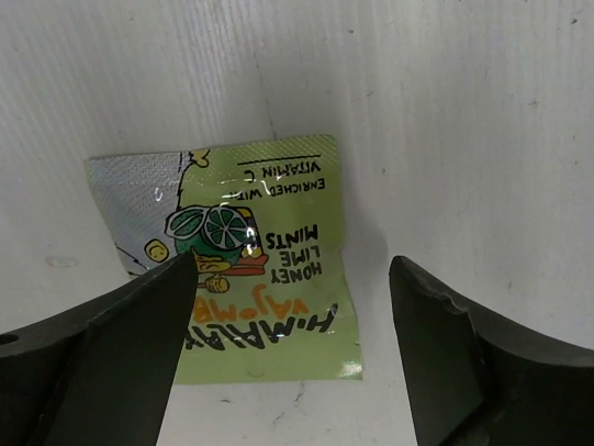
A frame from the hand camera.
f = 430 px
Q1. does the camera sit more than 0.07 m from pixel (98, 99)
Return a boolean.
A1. true

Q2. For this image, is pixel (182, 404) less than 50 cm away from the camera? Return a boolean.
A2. true

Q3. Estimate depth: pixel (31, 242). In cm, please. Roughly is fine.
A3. Its depth is about 17 cm.

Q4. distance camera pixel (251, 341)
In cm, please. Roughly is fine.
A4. It's 18 cm away.

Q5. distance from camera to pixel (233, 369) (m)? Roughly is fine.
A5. Around 0.19 m.

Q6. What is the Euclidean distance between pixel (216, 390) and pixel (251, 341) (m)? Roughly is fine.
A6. 0.04 m or so.

